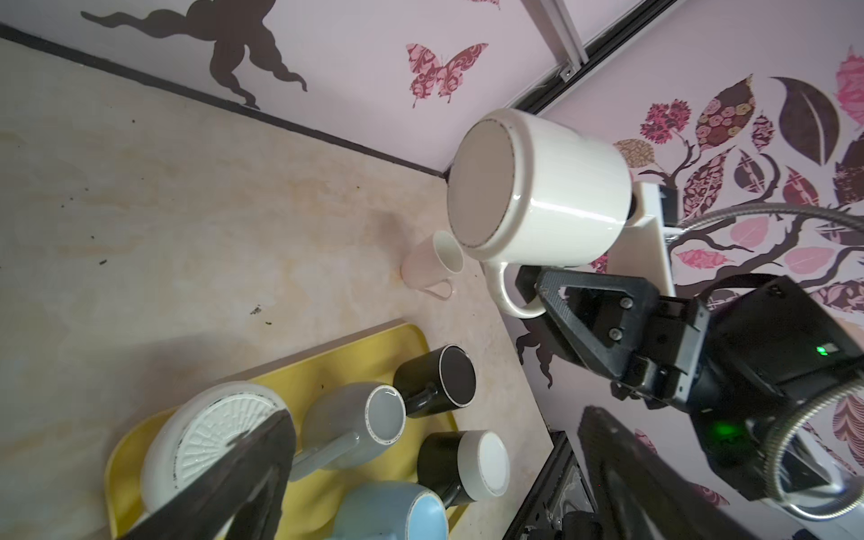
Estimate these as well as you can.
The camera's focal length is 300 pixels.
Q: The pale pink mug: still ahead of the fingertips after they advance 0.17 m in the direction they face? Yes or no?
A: Yes.
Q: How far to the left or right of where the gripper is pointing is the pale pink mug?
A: 0.012 m left.
